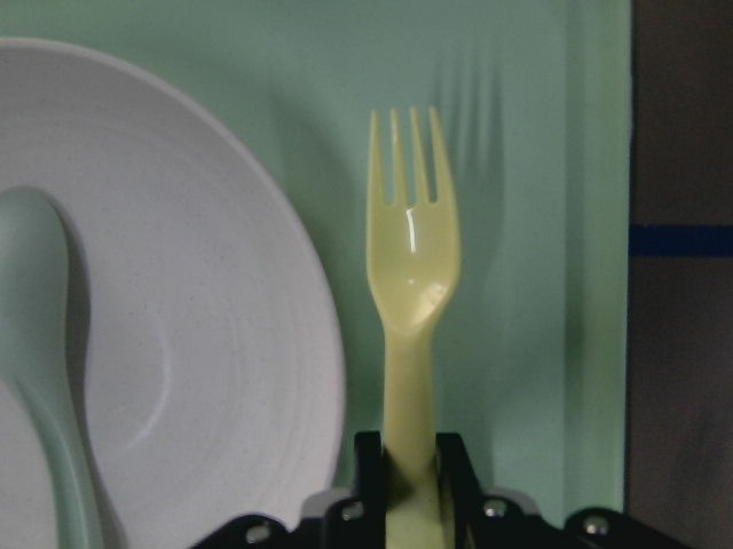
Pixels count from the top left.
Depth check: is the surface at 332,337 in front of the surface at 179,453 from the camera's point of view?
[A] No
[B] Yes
B
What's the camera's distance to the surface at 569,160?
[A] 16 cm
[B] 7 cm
A
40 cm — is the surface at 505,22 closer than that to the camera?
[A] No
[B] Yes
B
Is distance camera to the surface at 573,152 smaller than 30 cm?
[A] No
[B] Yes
B
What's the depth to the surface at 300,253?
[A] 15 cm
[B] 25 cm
A
